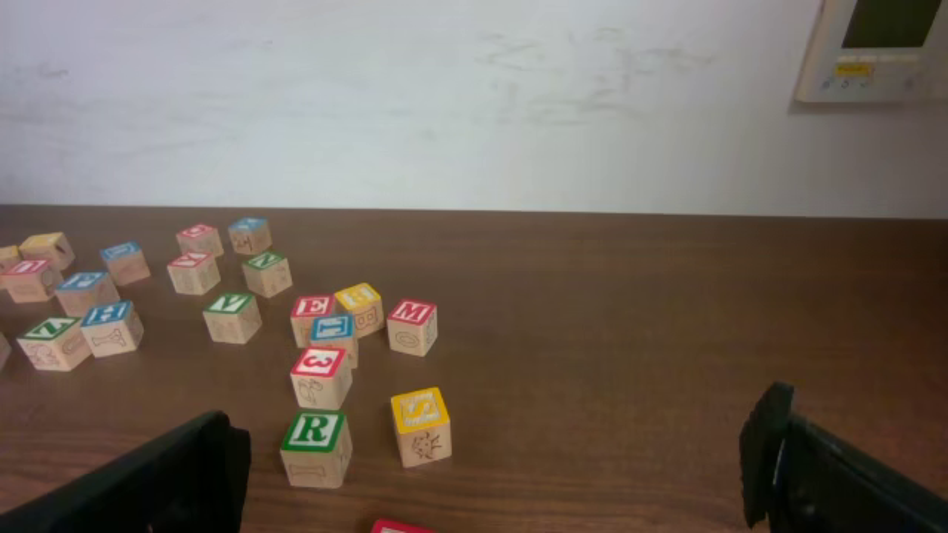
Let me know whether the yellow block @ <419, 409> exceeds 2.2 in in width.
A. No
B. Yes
A
